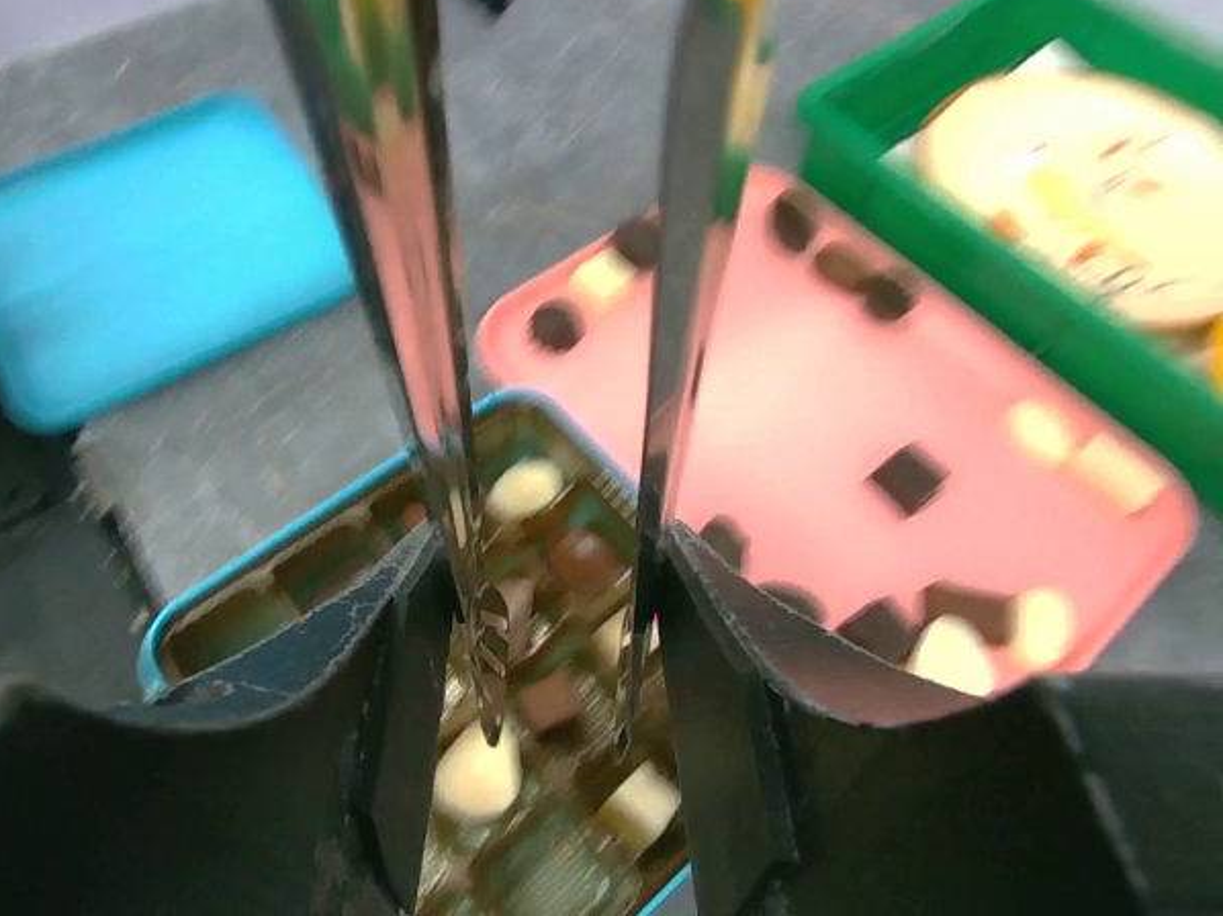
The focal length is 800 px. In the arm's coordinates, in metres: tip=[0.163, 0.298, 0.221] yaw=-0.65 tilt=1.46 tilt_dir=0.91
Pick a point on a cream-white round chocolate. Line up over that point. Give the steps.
Cream-white round chocolate: at (479, 777)
Going straight down, the gripper lands at: (541, 751)
Error right in the image ≈ -0.023 m
Error up in the image ≈ -0.010 m
Image right, in the arm's axes = (cos(yaw), sin(yaw)) = (cos(-0.65), sin(-0.65)) = (0.796, -0.605)
Image up, in the arm's axes = (-sin(yaw), cos(yaw)) = (0.605, 0.796)
Move = error right × image right + error up × image up = -0.023 × (0.796, -0.605) + (-0.010) × (0.605, 0.796) = (-0.024, 0.006) m
New position = tip + move = (0.163, 0.298) + (-0.024, 0.006) = (0.139, 0.304) m
Distance to move = √((-0.024)² + 0.006²) = 0.025 m
Lined up already (within 0.02 m)? 0.025 ≥ 0.02, so no
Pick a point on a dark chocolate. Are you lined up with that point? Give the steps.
Dark chocolate: at (907, 477)
Going straight down, the gripper lands at: (541, 751)
Error right in the image ≈ 0.170 m
Error up in the image ≈ 0.120 m
Image right, in the arm's axes = (cos(yaw), sin(yaw)) = (cos(-0.65), sin(-0.65)) = (0.796, -0.605)
Image up, in the arm's axes = (-sin(yaw), cos(yaw)) = (0.605, 0.796)
Move = error right × image right + error up × image up = 0.170 × (0.796, -0.605) + 0.120 × (0.605, 0.796) = (0.208, -0.007) m
New position = tip + move = (0.163, 0.298) + (0.208, -0.007) = (0.371, 0.291) m
Distance to move = √(0.208² + (-0.007)²) = 0.208 m
Lined up (within 0.02 m)? 0.208 ≥ 0.02, so no
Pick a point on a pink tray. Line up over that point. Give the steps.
Pink tray: at (817, 389)
Going straight down, the gripper lands at: (541, 751)
Error right in the image ≈ 0.140 m
Error up in the image ≈ 0.177 m
Image right, in the arm's axes = (cos(yaw), sin(yaw)) = (cos(-0.65), sin(-0.65)) = (0.796, -0.605)
Image up, in the arm's axes = (-sin(yaw), cos(yaw)) = (0.605, 0.796)
Move = error right × image right + error up × image up = 0.140 × (0.796, -0.605) + 0.177 × (0.605, 0.796) = (0.219, 0.056) m
New position = tip + move = (0.163, 0.298) + (0.219, 0.056) = (0.382, 0.354) m
Distance to move = √(0.219² + 0.056²) = 0.226 m
Lined up already (within 0.02 m)? 0.226 ≥ 0.02, so no
